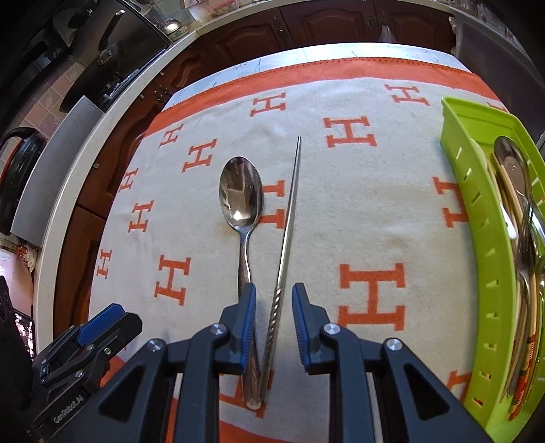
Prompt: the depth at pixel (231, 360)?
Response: 6.8 centimetres

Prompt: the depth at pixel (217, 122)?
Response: 24.8 centimetres

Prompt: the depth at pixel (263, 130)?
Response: 20.8 centimetres

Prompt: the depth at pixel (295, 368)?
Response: 12.0 centimetres

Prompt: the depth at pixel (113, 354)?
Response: 9.4 centimetres

